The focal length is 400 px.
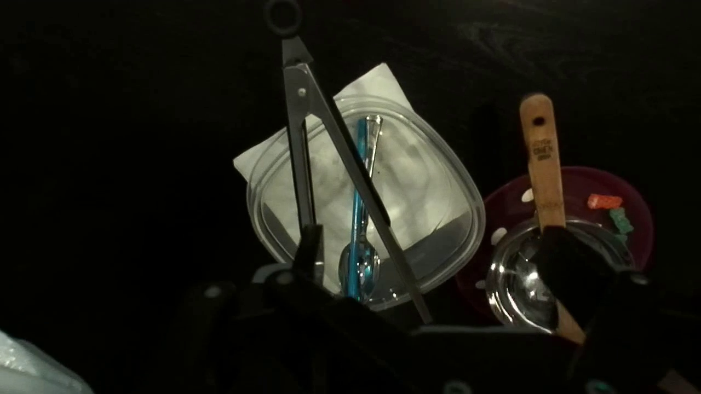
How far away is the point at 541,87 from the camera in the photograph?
0.338 metres

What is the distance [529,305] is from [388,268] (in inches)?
5.38

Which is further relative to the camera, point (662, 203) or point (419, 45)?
point (662, 203)

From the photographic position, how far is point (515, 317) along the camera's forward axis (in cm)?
36.7

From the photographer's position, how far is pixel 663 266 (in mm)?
412

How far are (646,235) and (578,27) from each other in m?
0.208

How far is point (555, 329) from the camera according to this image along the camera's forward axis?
360mm

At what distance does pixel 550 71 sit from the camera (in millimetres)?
332

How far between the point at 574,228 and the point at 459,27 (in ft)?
0.656

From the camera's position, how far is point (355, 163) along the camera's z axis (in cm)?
26.0

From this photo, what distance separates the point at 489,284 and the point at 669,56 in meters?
0.237

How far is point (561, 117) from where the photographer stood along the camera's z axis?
34.9 centimetres

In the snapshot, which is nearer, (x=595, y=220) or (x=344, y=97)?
(x=344, y=97)

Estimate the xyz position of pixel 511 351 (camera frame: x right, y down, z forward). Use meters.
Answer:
(0.035, 0.034, 0.089)

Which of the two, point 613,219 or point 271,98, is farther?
point 613,219

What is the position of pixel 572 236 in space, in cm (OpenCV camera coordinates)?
(7.9, 1.4, 14.6)

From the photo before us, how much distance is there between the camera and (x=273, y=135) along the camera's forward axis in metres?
0.362
